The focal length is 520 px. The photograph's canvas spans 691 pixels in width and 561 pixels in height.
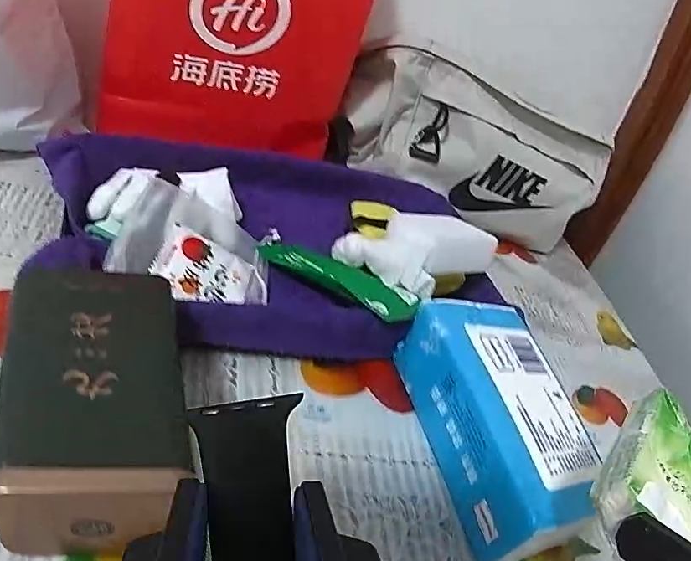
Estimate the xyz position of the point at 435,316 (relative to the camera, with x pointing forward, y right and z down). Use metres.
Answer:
(0.309, 0.055, 0.021)

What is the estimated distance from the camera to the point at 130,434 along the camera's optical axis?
16.7cm

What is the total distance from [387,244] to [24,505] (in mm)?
289

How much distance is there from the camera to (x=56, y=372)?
0.17 metres

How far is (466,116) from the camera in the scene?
1.667ft

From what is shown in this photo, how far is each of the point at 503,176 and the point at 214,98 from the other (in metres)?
0.31

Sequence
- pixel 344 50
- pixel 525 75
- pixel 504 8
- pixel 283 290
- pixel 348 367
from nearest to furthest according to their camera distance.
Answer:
pixel 348 367
pixel 283 290
pixel 344 50
pixel 504 8
pixel 525 75

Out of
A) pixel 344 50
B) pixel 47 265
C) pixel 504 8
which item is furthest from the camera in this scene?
pixel 504 8

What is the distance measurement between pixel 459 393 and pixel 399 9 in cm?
46.7

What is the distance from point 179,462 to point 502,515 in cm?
16.9

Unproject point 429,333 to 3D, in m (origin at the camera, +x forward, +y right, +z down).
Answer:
(0.310, 0.051, 0.031)

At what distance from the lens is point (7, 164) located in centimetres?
36.9

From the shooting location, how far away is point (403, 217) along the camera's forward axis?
14.90 inches

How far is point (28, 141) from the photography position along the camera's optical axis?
0.38 metres

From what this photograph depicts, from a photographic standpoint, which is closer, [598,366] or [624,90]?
[598,366]

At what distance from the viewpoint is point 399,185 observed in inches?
20.03

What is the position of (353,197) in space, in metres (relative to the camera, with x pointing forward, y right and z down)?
(0.493, 0.009, -0.080)

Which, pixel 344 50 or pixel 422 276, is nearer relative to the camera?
pixel 422 276

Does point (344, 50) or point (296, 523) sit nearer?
point (296, 523)

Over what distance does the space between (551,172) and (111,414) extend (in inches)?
21.33

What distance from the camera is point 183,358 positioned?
0.28 m

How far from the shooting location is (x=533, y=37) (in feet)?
1.99

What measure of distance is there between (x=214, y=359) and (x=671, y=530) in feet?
0.82
